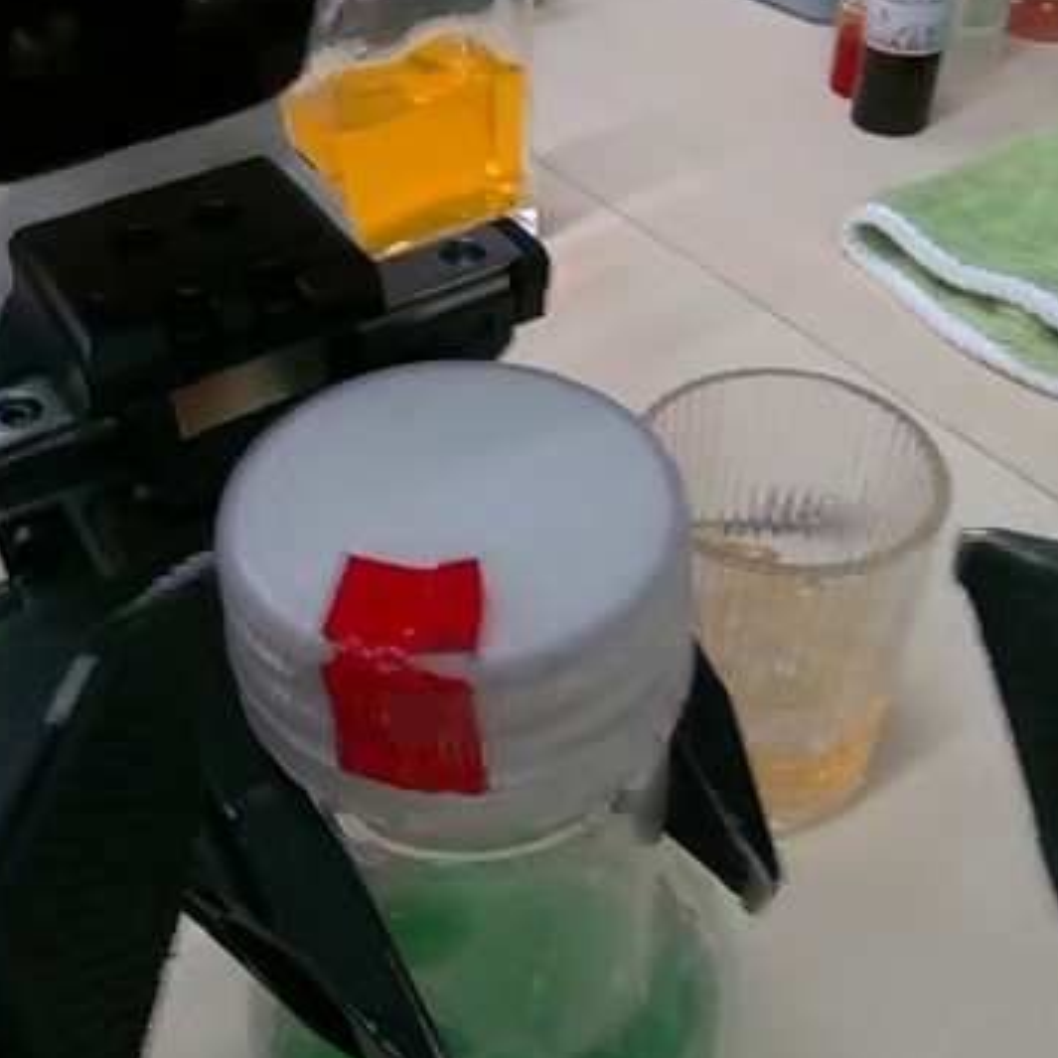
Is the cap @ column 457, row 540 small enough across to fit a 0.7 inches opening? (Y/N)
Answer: N
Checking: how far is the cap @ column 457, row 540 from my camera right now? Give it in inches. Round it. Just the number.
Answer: 4
